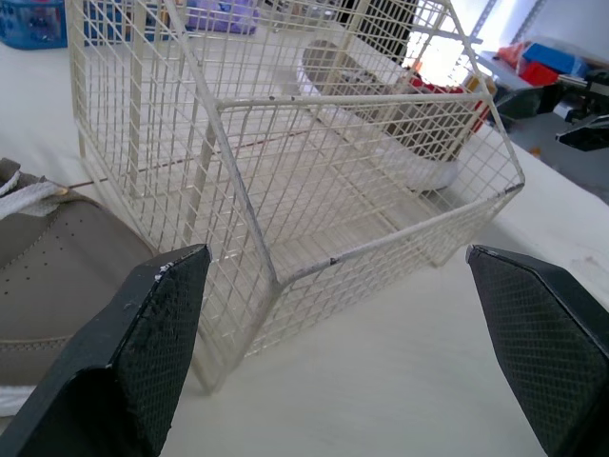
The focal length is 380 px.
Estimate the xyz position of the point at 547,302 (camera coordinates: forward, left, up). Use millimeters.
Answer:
(69, -44, -13)

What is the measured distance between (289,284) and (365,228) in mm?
227

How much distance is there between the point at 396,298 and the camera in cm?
30.4

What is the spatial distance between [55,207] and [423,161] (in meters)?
0.32

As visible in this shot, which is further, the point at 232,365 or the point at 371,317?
the point at 371,317

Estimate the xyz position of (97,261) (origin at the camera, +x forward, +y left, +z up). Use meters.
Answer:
(0.188, 0.106, -0.016)

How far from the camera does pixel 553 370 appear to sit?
6.7 cm

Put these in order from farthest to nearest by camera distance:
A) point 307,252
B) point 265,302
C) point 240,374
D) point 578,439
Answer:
point 307,252
point 240,374
point 265,302
point 578,439

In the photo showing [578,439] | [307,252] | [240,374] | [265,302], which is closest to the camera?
[578,439]

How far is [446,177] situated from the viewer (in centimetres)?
43.4

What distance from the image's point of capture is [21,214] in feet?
0.58

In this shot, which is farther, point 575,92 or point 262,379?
point 575,92

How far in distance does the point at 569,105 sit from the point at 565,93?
0.02 metres

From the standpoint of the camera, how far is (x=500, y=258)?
0.286 ft

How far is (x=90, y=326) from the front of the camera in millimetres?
61

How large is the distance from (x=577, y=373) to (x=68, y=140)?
1.162 feet

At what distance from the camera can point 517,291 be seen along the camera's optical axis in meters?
0.08

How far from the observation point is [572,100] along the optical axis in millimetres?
322

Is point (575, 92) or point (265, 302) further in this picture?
point (575, 92)

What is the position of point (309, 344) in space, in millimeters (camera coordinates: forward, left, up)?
(244, -2, -75)

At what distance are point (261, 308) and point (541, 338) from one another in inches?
4.15

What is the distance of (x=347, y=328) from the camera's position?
0.27 meters

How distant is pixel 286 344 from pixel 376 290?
0.10 meters
